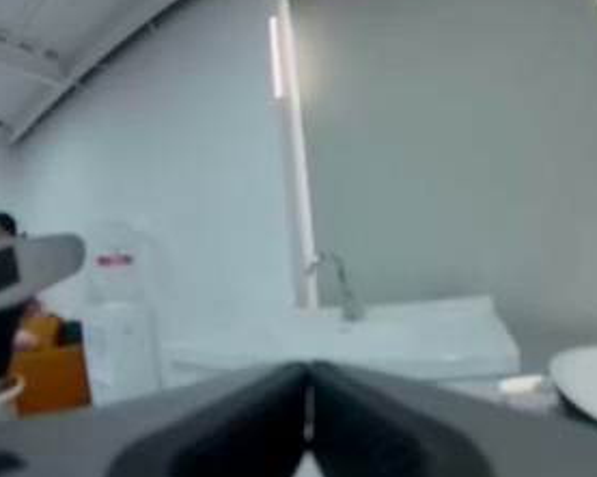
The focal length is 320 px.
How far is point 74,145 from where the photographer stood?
8.090 feet

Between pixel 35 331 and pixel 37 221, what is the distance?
1.232m

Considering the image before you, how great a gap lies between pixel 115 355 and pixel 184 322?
1.351 ft

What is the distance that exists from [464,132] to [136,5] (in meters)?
2.245

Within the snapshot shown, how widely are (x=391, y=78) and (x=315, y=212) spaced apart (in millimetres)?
698

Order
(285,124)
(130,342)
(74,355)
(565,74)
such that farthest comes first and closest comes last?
(74,355) → (130,342) → (285,124) → (565,74)

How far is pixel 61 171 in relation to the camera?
2596 millimetres

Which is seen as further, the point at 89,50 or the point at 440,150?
the point at 89,50

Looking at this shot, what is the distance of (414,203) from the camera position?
1.271m

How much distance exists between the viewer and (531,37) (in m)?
0.994

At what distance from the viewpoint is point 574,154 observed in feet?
3.137

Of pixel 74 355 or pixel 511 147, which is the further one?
pixel 74 355

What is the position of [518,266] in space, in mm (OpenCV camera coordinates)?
(819, 118, 1078)

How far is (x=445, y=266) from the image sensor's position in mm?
1216

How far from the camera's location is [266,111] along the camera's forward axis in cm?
143.8

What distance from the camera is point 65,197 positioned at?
251.2 centimetres

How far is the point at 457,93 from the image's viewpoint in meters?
1.162

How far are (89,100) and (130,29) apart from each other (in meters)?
0.831

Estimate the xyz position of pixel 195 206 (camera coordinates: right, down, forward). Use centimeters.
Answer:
(-54.5, -16.6, 166.0)

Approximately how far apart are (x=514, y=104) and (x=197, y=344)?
1446mm

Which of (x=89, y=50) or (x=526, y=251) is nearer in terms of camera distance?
(x=526, y=251)

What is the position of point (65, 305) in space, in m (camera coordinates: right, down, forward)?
(-2.200, 0.668, 2.706)

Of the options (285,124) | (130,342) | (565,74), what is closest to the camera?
(565,74)
